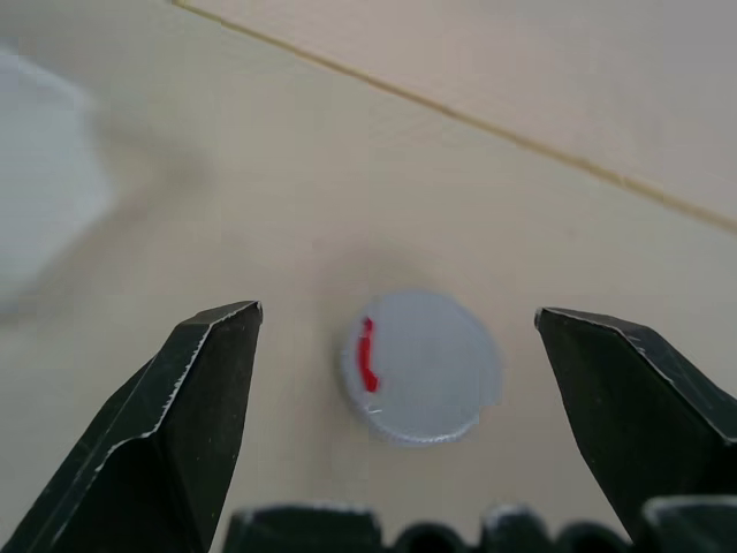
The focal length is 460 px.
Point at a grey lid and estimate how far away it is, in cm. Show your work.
Location: (435, 368)
Edge pixels: (362, 311), (475, 423)
Apparent size = √((475 − 362)² + (423 − 311)²) = 159 px
Actual size ≈ 5.2 cm
Depth = focal length × actual size ÷ apparent size = 460 × 5.2 ÷ 159 = 15.0 cm
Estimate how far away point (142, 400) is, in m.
0.06
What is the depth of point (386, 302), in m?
0.16
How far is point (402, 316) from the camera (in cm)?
15.9
